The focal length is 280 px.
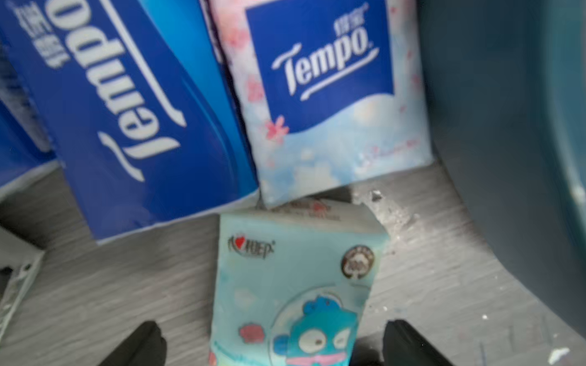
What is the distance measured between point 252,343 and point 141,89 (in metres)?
0.076

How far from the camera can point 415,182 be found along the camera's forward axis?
0.364ft

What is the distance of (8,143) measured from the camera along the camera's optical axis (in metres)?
0.062

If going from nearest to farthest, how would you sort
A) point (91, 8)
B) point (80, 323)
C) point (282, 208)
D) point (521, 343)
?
1. point (91, 8)
2. point (282, 208)
3. point (80, 323)
4. point (521, 343)

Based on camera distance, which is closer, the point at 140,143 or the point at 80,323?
the point at 140,143

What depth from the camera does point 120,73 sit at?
6.0 centimetres

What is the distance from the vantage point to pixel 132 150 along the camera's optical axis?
6.5 centimetres

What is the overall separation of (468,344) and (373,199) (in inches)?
3.42

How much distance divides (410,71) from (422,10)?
14 millimetres

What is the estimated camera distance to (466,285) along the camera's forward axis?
12.9cm

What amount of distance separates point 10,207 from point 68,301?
0.133ft

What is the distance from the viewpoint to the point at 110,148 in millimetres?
64

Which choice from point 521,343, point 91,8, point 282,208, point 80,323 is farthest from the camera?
point 521,343

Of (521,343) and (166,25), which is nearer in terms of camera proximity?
(166,25)

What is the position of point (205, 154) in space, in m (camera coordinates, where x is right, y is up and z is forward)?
(-0.022, 0.007, 0.068)

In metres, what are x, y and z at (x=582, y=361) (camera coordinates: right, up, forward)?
(0.142, -0.083, 0.152)

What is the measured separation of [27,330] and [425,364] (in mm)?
149

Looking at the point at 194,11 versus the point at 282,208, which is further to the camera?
the point at 282,208

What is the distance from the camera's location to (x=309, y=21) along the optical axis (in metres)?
0.063

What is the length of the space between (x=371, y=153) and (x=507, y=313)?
116 millimetres

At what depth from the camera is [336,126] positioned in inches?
2.81

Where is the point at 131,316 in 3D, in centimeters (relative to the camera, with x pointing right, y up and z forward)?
(-6.8, -5.3, 11.1)

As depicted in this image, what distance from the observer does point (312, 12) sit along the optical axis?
6.3 cm
